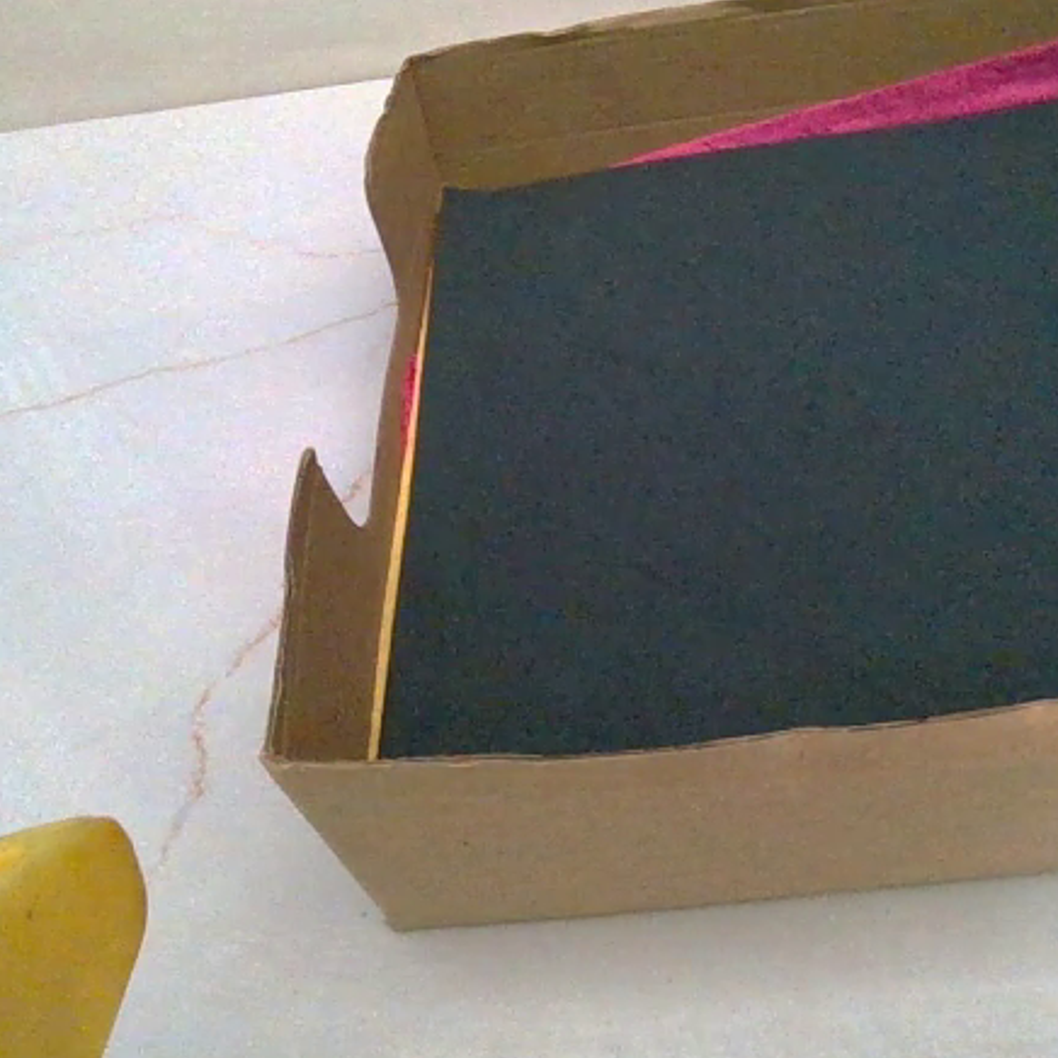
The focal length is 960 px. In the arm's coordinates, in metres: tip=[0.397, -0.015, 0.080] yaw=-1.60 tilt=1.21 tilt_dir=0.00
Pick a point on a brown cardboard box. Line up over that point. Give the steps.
Brown cardboard box: at (457, 840)
Going straight down, the gripper lands at: (655, 1050)
Error right in the image ≈ -0.023 m
Error up in the image ≈ 0.016 m
Image right, in the arm's axes = (cos(yaw), sin(yaw)) = (cos(-1.60), sin(-1.60)) = (-0.029, -1.000)
Image up, in the arm's axes = (-sin(yaw), cos(yaw)) = (1.000, -0.029)
Move = error right · image right + error up · image up = -0.023 · (-0.029, -1.000) + 0.016 · (1.000, -0.029) = (0.017, 0.023) m
Target = tip + move = (0.397, -0.015) + (0.017, 0.023) = (0.414, 0.008) m
Distance to move = √(0.017² + 0.023²) = 0.029 m
Lined up to begin with (within 0.02 m)? 0.029 ≥ 0.02, so no
